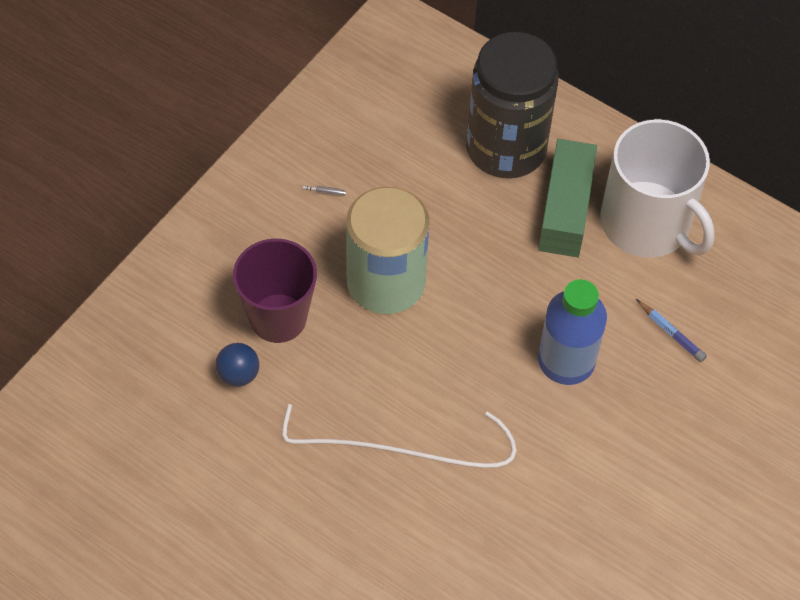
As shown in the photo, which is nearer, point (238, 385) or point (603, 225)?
point (238, 385)

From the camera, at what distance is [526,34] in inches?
62.82

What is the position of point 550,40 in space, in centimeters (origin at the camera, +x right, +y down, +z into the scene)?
(18.2, -31.4, 207.5)

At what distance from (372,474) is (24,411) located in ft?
1.042

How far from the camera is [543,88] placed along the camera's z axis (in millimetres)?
1567

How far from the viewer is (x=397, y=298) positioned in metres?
1.570

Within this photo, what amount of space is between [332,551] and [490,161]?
41.9cm

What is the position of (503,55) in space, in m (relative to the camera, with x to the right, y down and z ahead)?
(0.095, -0.225, 1.582)

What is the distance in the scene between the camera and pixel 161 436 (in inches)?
60.16

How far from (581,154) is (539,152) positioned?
1.61 inches

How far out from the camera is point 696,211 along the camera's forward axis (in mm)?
1560

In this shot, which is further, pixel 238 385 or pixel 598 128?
pixel 598 128

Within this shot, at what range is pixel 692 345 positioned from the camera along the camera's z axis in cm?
157.7

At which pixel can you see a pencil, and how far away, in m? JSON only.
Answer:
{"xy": [674, 332], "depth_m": 1.584}

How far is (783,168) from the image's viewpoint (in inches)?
78.16

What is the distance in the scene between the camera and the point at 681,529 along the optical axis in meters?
1.494

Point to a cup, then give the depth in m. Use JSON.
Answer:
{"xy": [276, 285], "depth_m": 1.590}

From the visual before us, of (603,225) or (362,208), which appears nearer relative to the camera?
(362,208)

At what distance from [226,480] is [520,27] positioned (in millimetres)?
820
